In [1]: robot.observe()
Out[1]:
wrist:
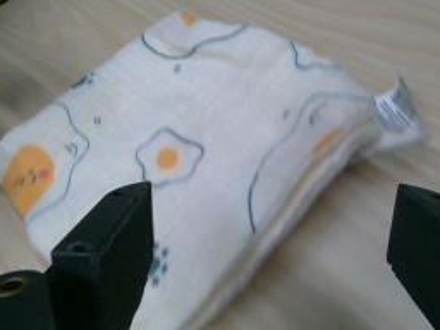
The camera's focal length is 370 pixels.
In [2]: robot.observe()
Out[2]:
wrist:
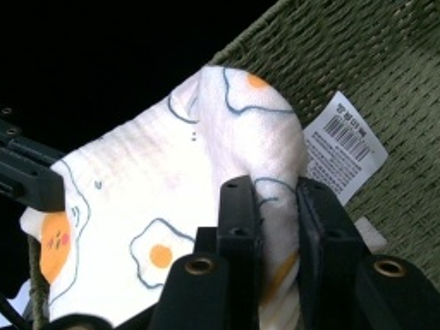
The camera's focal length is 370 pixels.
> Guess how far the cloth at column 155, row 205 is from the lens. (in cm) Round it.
Around 15 centimetres.
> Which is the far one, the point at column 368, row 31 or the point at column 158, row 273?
The point at column 368, row 31.
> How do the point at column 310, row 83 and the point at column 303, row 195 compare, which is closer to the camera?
The point at column 303, row 195.
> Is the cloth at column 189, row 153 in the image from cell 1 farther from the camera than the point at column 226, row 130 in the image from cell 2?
Yes.
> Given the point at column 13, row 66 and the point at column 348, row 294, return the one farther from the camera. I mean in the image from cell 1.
The point at column 13, row 66.
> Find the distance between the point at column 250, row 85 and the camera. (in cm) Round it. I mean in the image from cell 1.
Around 18 centimetres.
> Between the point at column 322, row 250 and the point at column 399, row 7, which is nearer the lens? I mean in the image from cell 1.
The point at column 322, row 250.
